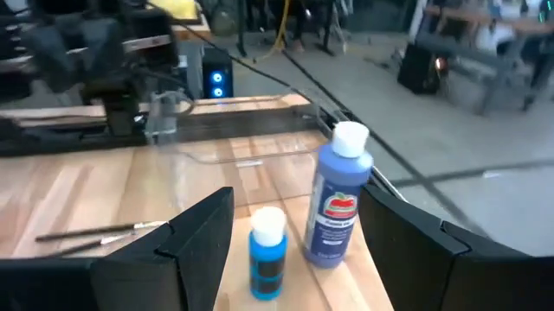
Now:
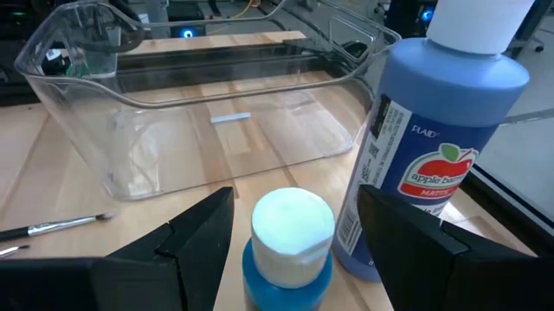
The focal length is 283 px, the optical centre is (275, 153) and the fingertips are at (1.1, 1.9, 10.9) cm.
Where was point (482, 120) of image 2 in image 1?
[351, 183]
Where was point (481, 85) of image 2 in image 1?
[348, 170]
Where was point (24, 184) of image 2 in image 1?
[126, 200]
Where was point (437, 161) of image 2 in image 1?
[336, 199]
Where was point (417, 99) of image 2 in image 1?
[326, 173]
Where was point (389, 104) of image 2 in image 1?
[317, 173]
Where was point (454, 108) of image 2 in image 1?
[339, 178]
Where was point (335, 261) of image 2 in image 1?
[302, 255]
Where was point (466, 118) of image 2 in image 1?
[344, 182]
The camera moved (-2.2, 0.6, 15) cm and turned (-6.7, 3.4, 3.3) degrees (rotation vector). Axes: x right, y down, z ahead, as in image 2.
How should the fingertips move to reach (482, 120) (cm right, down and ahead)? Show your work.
In image 1: (351, 183)
Lens distortion: small
Without the rotation = (351, 183) rotated by (6.7, -3.4, -3.3) degrees = (334, 146)
Parallax in x = 334 - 482 = -148 px
Pixels from centre = 334 - 275 = 59 px
Depth = (focal length * move right - pixels from centre * move ahead) / parallax = (283 * (-2.2) - 59 * 15) / (-148) = (-622.6 - 885) / (-148) = -1507.6 / (-148) = 10.2 cm
Right of the camera = (x - centre x) * depth / focal length = (482 - 275) * 10.2 / 283 = 7.5 cm
Down from the camera = (y - centre y) * depth / focal length = (120 - 153) * 10.2 / 283 = -1.2 cm
From the fingertips = (right, down, depth) - fingertips = (7.5, -1.2, 10.2) - (1.1, 1.9, 10.9) = (6.4, -3.1, -0.7) cm
Between the fingers? no
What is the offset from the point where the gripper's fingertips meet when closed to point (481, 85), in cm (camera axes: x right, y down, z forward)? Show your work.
In image 1: (348, 170)
Lens distortion: small
Without the rotation = (348, 170) rotated by (6.7, -3.4, -3.3) degrees = (330, 133)
Parallax in x = 330 - 481 = -151 px
Pixels from centre = 330 - 275 = 55 px
Depth = (focal length * move right - pixels from centre * move ahead) / parallax = (283 * (-2.2) - 55 * 15) / (-151) = (-622.6 - 825) / (-151) = -1447.6 / (-151) = 9.6 cm
Right of the camera = (x - centre x) * depth / focal length = (481 - 275) * 9.6 / 283 = 7.0 cm
Down from the camera = (y - centre y) * depth / focal length = (85 - 153) * 9.6 / 283 = -2.3 cm
From the fingertips = (right, down, depth) - fingertips = (7.0, -2.3, 9.6) - (1.1, 1.9, 10.9) = (5.9, -4.2, -1.3) cm
Between the fingers? no
